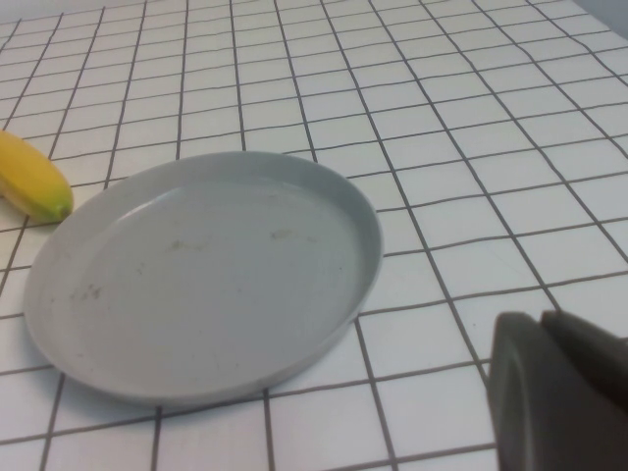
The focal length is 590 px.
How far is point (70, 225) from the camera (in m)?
0.358
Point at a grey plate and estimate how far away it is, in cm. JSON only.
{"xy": [197, 276], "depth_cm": 33.8}
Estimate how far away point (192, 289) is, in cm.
33.0
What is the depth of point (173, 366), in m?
0.292
